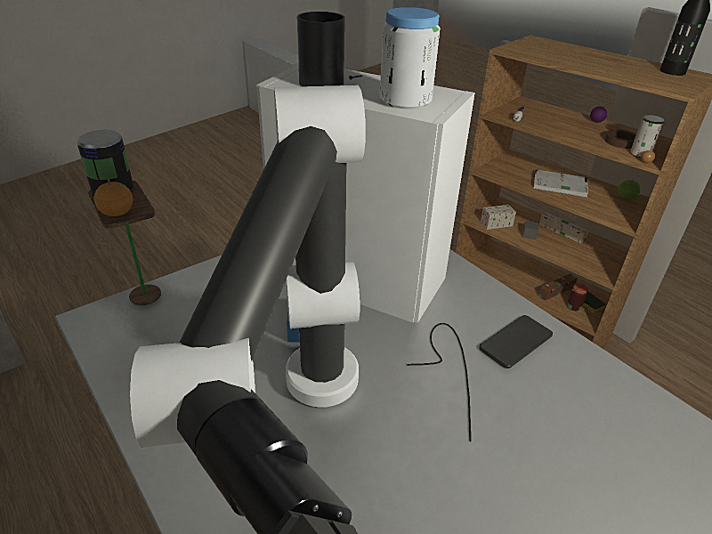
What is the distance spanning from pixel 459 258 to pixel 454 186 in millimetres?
282

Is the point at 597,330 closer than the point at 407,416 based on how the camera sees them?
No

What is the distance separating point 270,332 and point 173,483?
33.8 centimetres

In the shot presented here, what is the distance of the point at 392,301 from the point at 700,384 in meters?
1.807

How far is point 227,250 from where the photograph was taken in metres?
0.583

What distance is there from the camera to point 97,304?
1.111m

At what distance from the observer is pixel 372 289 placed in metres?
1.097

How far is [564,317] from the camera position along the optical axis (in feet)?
7.133

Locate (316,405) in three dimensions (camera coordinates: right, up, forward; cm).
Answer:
(-6.6, -23.1, 91.3)

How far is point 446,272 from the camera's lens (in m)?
1.231

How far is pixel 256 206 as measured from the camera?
60.0 cm

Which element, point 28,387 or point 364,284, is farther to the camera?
point 28,387

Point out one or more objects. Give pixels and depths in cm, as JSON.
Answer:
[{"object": "jar", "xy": [408, 57], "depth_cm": 83.9}, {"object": "mug", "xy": [320, 48], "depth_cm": 91.1}, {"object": "phone", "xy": [515, 341], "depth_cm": 104.8}]

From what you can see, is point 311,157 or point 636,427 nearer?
point 311,157

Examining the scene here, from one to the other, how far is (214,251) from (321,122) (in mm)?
2344

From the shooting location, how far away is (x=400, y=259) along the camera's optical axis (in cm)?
102.2

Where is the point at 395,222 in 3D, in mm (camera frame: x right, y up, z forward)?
(71, 81, 981)

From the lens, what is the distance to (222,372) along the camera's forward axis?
504 mm
